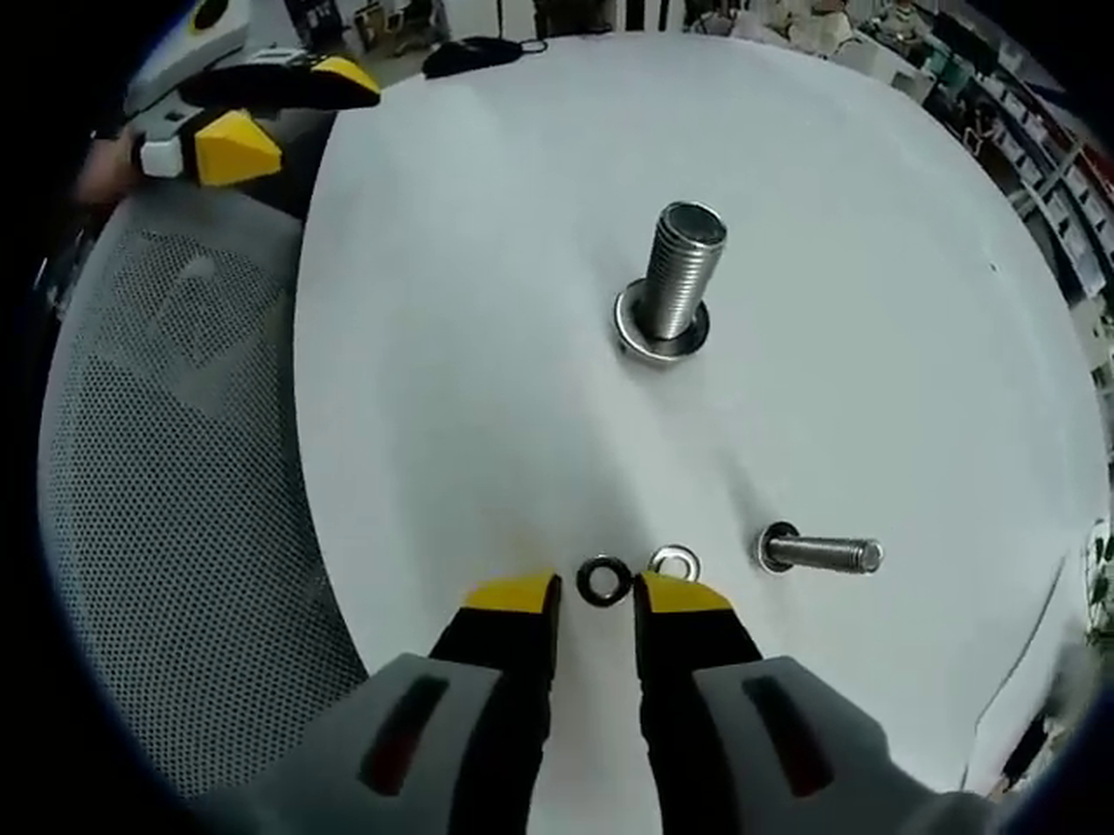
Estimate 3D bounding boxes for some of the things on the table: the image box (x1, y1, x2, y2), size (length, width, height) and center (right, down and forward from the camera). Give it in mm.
silver metal bolt: [755, 522, 884, 574], [19, 14, 64], [78, 43, 90] mm
silver metal bolt: [614, 202, 728, 364], [34, 27, 67], [36, -39, 114] mm

